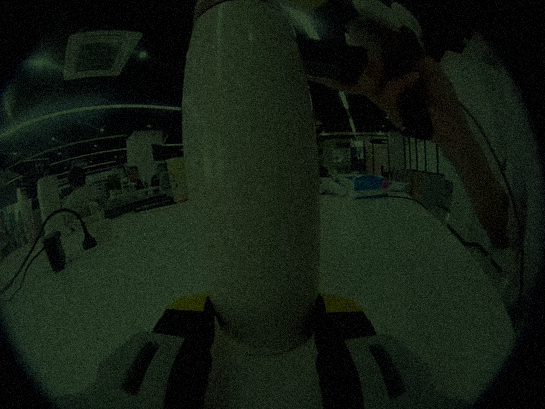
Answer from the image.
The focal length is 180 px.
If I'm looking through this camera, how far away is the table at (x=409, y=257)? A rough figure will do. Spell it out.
eighteen centimetres
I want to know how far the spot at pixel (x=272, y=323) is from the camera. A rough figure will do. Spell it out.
eight centimetres
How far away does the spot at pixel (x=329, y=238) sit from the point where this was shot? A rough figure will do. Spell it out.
twenty-seven centimetres
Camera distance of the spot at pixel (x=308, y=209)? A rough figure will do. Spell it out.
eight centimetres
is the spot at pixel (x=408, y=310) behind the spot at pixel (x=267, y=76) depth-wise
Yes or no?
yes
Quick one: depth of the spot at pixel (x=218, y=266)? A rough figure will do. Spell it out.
seven centimetres
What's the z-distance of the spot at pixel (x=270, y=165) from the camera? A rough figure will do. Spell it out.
six centimetres
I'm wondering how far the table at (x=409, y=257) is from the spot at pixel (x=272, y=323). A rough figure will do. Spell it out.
twenty centimetres
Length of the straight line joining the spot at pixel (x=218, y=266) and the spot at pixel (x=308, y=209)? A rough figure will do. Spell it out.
five centimetres
